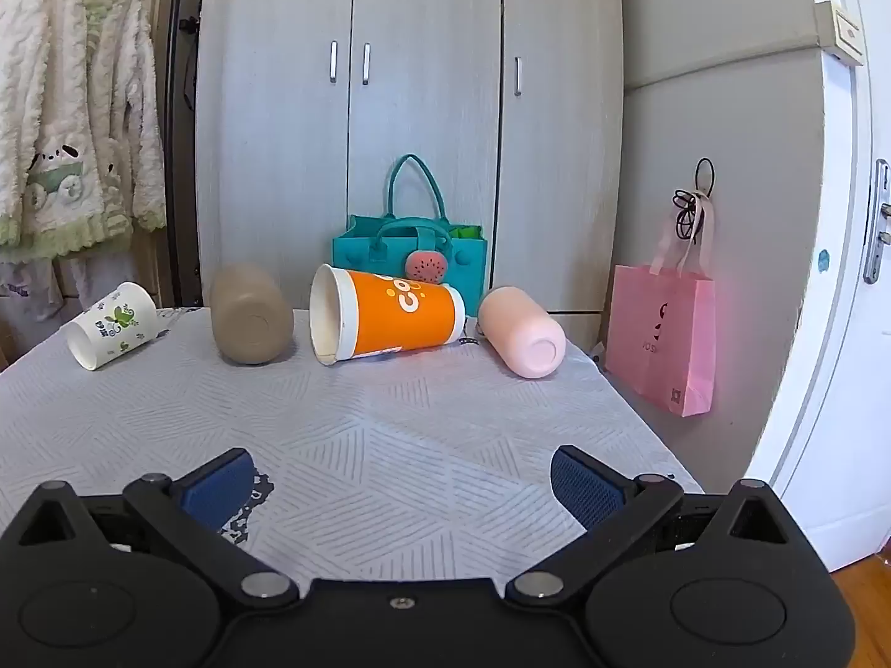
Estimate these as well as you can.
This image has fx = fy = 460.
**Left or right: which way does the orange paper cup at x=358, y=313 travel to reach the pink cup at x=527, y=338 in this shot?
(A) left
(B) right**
(B) right

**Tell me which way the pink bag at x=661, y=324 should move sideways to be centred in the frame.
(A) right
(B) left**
(B) left

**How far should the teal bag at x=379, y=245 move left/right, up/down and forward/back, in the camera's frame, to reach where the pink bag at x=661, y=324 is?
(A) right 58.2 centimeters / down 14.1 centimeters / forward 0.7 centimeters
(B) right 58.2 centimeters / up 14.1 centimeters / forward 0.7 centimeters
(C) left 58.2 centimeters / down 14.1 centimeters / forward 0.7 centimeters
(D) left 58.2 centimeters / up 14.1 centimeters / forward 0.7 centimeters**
(A) right 58.2 centimeters / down 14.1 centimeters / forward 0.7 centimeters

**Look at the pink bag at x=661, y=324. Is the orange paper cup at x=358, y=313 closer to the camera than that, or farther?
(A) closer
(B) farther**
(A) closer

